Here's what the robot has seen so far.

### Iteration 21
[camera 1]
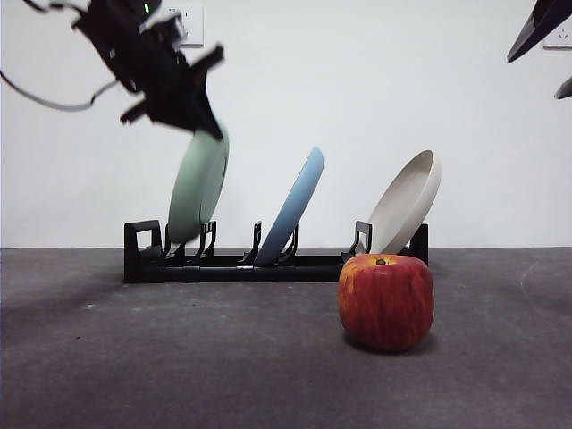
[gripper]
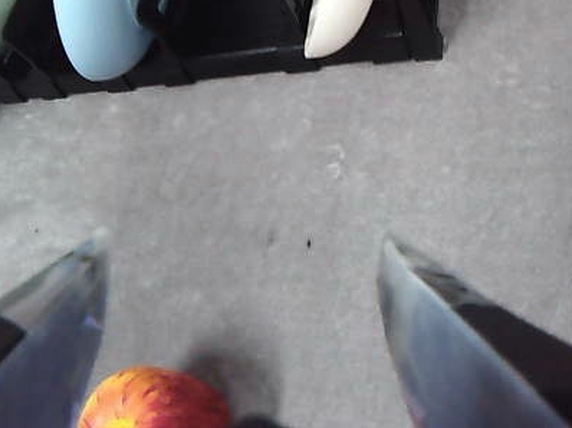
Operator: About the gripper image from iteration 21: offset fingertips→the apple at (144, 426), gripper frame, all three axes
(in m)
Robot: left: 0.045m, down: 0.156m, forward: 0.106m

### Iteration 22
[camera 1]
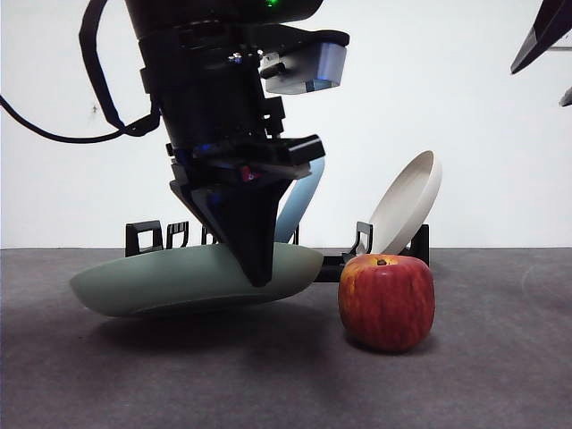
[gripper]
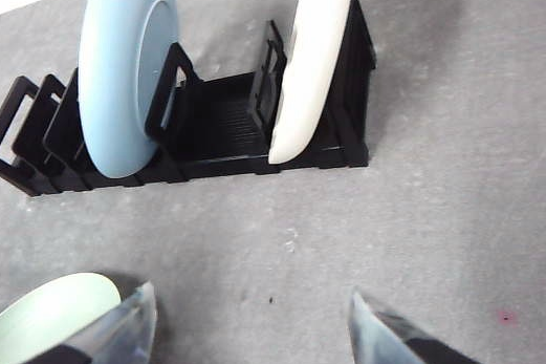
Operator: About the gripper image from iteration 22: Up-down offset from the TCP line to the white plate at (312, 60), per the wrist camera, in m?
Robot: up: 0.055m
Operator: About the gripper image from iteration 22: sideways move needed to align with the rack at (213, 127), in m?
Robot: left: 0.039m
